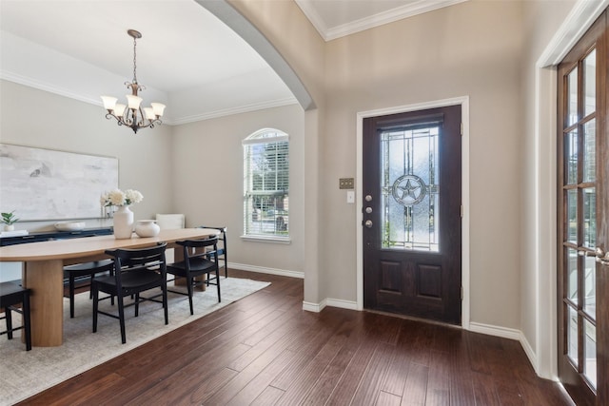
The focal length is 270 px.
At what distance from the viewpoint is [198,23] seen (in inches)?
129

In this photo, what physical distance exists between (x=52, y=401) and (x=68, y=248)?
134cm

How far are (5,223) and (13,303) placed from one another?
7.61 ft

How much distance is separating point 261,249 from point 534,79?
13.3 feet

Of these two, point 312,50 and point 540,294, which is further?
point 312,50

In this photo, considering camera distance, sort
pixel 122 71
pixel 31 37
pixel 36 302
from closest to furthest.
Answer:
pixel 36 302 < pixel 31 37 < pixel 122 71

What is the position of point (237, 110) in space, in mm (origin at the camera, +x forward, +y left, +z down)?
(4887, 1206, -1659)

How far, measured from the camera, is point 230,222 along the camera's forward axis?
5020 millimetres

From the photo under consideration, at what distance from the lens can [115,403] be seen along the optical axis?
5.26ft

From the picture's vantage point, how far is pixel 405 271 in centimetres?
277

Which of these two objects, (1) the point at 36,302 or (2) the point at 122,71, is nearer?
(1) the point at 36,302

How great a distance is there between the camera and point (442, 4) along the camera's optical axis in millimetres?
2572

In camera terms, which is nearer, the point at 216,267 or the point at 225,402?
the point at 225,402

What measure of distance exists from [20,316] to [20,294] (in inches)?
43.0

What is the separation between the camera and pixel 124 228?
3105 mm

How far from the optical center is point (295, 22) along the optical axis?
8.47 feet

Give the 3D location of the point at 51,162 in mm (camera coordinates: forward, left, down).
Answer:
(4020, 3736, -605)

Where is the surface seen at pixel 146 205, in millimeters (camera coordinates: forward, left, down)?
(5246, 3058, 55)

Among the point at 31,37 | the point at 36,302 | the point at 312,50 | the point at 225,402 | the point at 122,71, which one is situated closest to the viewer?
the point at 225,402

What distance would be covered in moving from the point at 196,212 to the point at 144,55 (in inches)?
109

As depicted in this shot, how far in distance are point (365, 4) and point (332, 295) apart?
3069 millimetres

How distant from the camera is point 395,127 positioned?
279cm

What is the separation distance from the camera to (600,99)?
4.29ft
